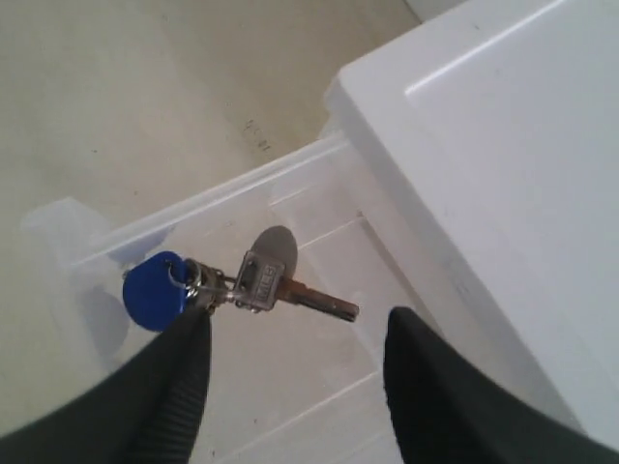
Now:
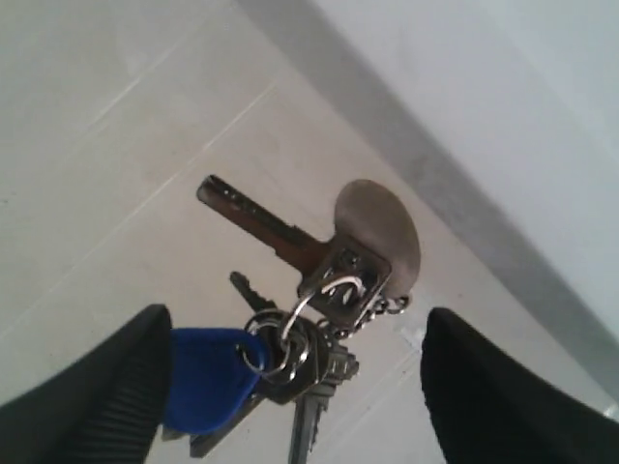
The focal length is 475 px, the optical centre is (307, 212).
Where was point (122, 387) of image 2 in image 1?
on the gripper
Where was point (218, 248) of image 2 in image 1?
[290, 341]
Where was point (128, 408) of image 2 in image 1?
on the gripper
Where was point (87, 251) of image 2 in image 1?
hidden
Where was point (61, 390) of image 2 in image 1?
on the gripper
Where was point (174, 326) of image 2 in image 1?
on the gripper
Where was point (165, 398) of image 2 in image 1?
on the gripper
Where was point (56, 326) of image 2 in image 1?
hidden
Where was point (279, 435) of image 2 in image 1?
out of view
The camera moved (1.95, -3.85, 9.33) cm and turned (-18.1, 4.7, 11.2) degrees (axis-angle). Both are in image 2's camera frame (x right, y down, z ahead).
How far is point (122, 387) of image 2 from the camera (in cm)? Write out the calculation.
Match in image 1: it moves with the camera, so can't triangulate
Depth by eye: about 7.8 cm
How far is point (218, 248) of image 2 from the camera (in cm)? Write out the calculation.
Match in image 1: (290, 341)
Lens distortion: small
With the camera's turn undone = (290, 341) rotated by (18.1, -4.7, -11.2) degrees = (262, 194)
Shift in y = 194 - 248 = -54 px
Pixels from centre = 194 - 212 = -18 px
Depth = (focal length * move down - pixels from centre * move ahead) / shift = (475 * (-3.85) - (-18) * 9.33) / (-54) = (-1828.75 - (-167.94)) / (-54) = -1660.81 / (-54) = 30.8 cm
